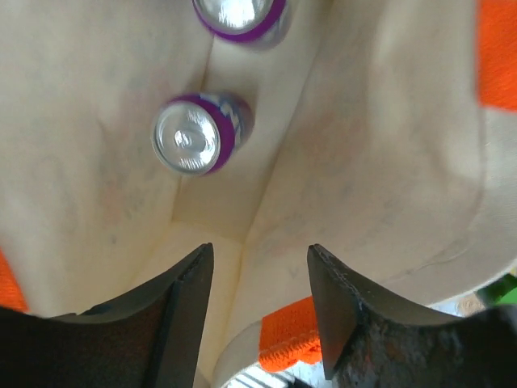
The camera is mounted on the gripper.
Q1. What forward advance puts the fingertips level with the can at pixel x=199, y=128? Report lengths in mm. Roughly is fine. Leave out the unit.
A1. 107

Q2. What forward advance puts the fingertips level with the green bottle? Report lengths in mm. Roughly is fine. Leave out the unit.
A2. 39

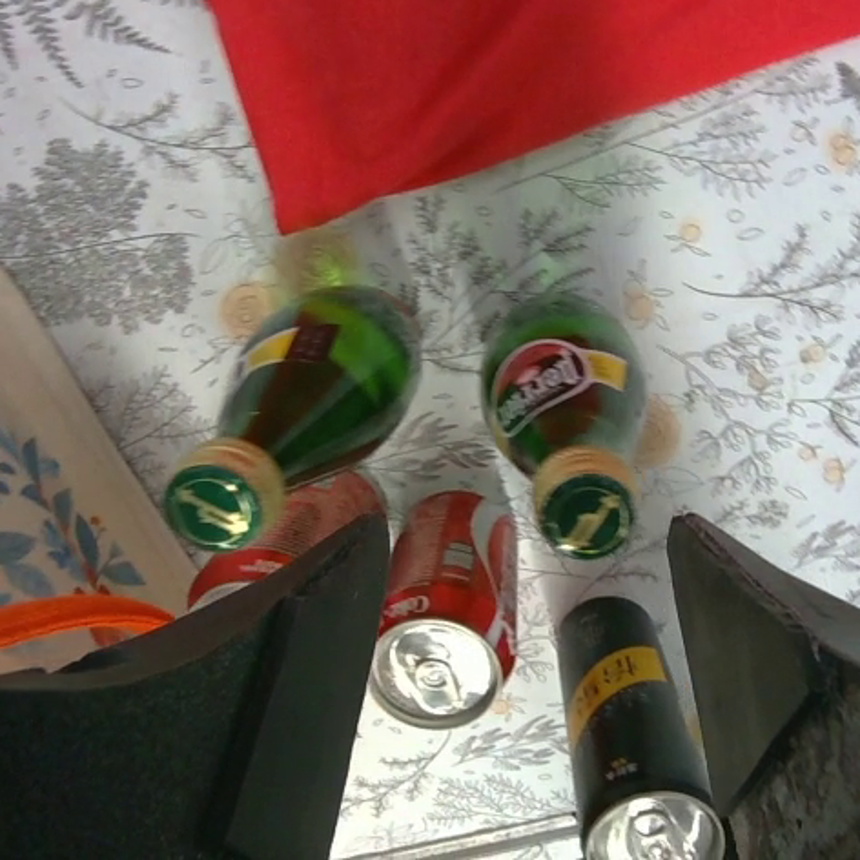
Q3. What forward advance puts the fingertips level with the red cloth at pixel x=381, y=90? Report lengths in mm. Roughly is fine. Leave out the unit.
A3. 227

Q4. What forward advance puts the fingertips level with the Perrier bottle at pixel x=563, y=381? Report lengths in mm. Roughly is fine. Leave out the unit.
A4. 79

